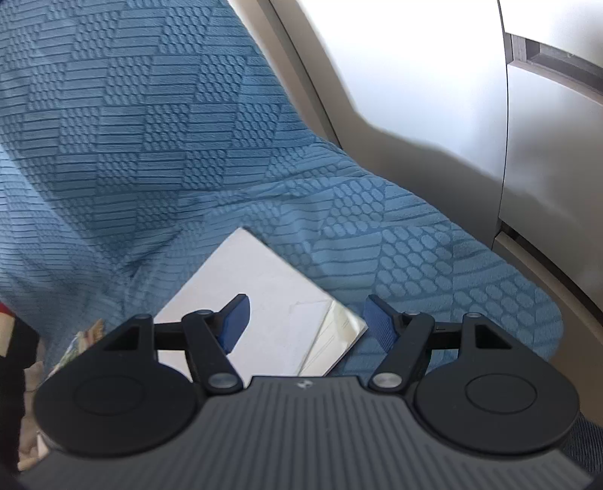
Looking at this photo, is pixel [487, 306] or pixel [422, 401] farther from where the picture was taken?
Pixel [487, 306].
Is pixel [117, 79] farther from the camera than pixel [132, 337]?
Yes.
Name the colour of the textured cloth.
The textured cloth is blue.
Guess how far pixel [220, 114] is from the lens. Use metres. A rough figure will do.
Roughly 0.31 m.
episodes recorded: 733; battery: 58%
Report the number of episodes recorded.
733 episodes
In this picture, how far from the camera is the booklet near [260, 302] in metres? A rough figure will do.
Roughly 0.23 m.
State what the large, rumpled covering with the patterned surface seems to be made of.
It seems to be made of fabric.
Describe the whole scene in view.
A dark gripper with two fingers reaches in from the bottom of the view towards a flat, pale rectangular item lying on a rumpled, textured blue cloth. Pale smooth panels, like cabinet fronts, stand at the upper right, partly in shadow. A few other items are partly visible at the lower left edge.
